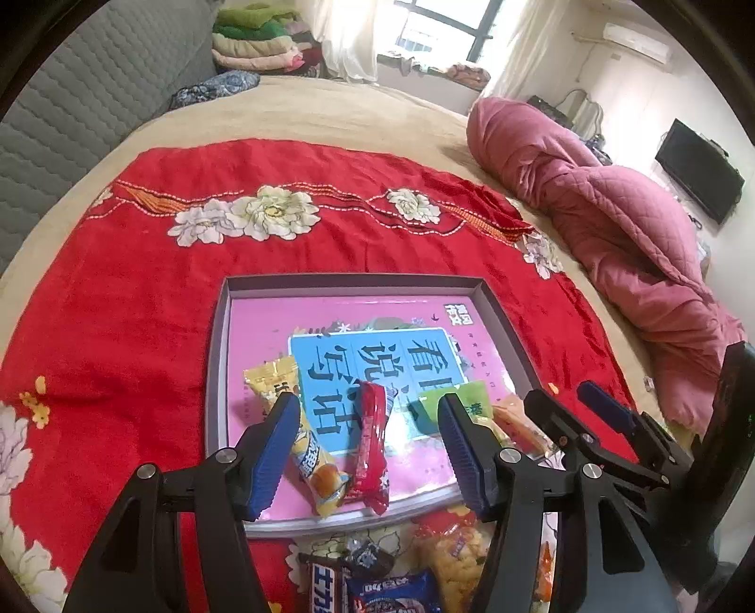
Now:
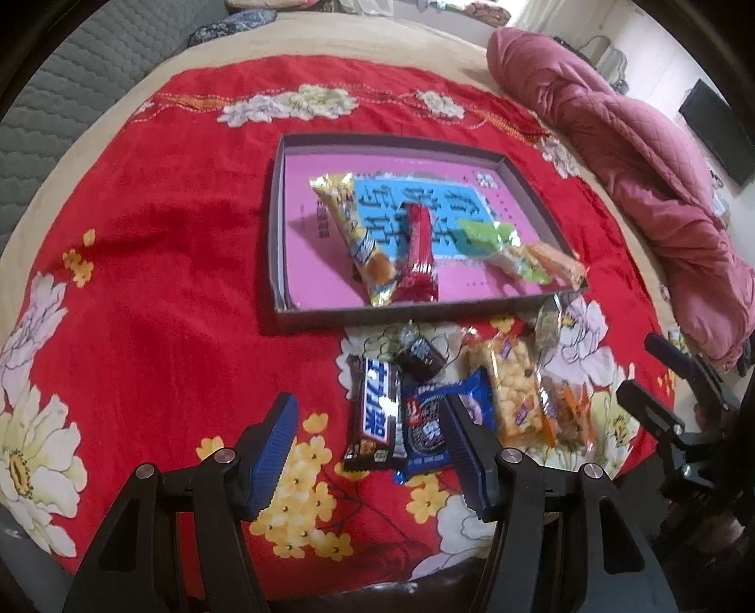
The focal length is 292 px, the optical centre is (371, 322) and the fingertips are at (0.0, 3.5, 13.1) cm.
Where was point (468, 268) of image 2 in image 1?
[428, 449]
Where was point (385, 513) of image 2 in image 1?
out of view
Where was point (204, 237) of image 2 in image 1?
[145, 411]
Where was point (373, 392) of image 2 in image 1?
[320, 596]
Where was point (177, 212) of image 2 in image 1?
[116, 379]
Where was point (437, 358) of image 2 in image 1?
[384, 562]
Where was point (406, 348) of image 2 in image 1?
[353, 557]
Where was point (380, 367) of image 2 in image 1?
[327, 574]
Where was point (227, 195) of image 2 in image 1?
[164, 361]
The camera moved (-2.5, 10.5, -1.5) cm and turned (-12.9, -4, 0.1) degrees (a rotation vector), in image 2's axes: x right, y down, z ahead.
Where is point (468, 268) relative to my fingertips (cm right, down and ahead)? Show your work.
Same point in image 1: (428, 449)
Lens distortion: too large to triangulate
Estimated depth ≈ 25.5 cm
Right of the camera ≈ 8.9 cm
Down from the camera ≈ -5.0 cm
Offset = (right, down, depth) − fingertips = (8.9, -5.0, 25.5) − (0.0, 3.5, 13.1) = (8.9, -8.5, 12.4) cm
If I closed now, would that point be between the fingertips? no
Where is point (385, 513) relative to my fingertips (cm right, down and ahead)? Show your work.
Same point in image 1: out of view, so can't triangulate
Estimated depth ≈ 15.2 cm
Right of the camera ≈ 0.8 cm
Down from the camera ≈ 11.8 cm
Offset = (right, down, depth) − fingertips = (0.8, 11.8, 15.2) − (0.0, 3.5, 13.1) = (0.8, 8.3, 2.1) cm
If I closed now, would that point be between the fingertips? no
